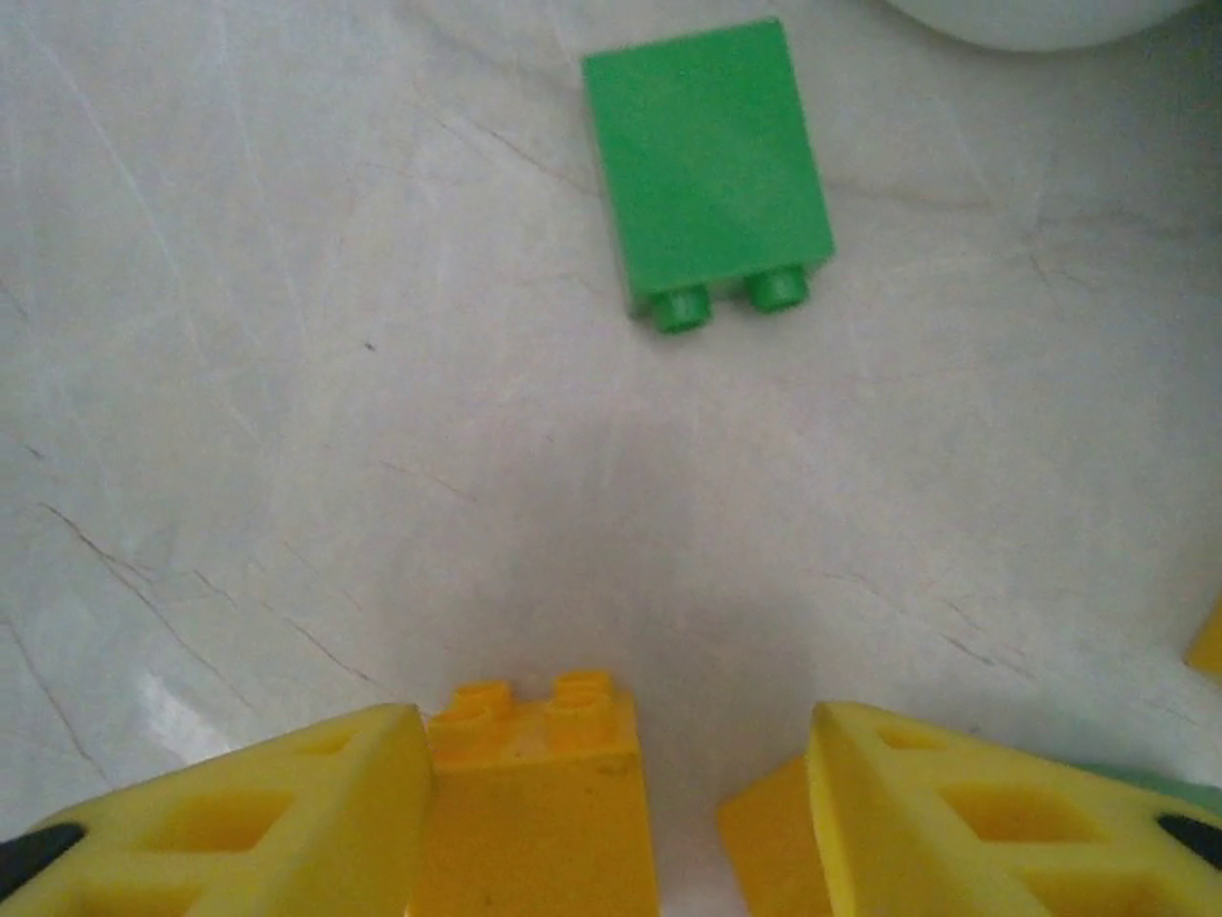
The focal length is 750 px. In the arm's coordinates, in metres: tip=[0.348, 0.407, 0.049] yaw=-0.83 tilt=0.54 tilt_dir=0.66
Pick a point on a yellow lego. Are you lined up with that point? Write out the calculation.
Yellow lego: pixel (537, 830)
Where the gripper would land: (613, 741)
Error right in the picture ≈ -0.009 m
Error up in the picture ≈ -0.010 m
Picture right, in the arm's axes = (cos(yaw), sin(yaw)) = (cos(-0.83), sin(-0.83)) = (0.675, -0.738)
Picture up, in the arm's axes = (-sin(yaw), cos(yaw)) = (0.738, 0.675)
Move = error right × picture right + error up × picture up = -0.009 × (0.675, -0.738) + (-0.010) × (0.738, 0.675) = (-0.013, 0.000) m
Goal = tip + move = (0.348, 0.407) + (-0.013, 0.000) = (0.335, 0.407) m
Length of the move = √((-0.013)² + 0.000²) = 0.013 m
Lined up (within 0.02 m)? 0.013 < 0.02, so yes
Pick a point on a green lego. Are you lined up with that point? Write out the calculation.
Green lego: pixel (711, 172)
Where the gripper would land: (613, 741)
Error right in the picture ≈ 0.017 m
Error up in the picture ≈ 0.079 m
Picture right, in the arm's axes = (cos(yaw), sin(yaw)) = (cos(-0.83), sin(-0.83)) = (0.675, -0.738)
Picture up, in the arm's axes = (-sin(yaw), cos(yaw)) = (0.738, 0.675)
Move = error right × picture right + error up × picture up = 0.017 × (0.675, -0.738) + 0.079 × (0.738, 0.675) = (0.070, 0.041) m
Goal = tip + move = (0.348, 0.407) + (0.070, 0.041) = (0.418, 0.448) m
Length of the move = √(0.070² + 0.041²) = 0.081 m
Lined up (within 0.02 m)? 0.081 ≥ 0.02, so no
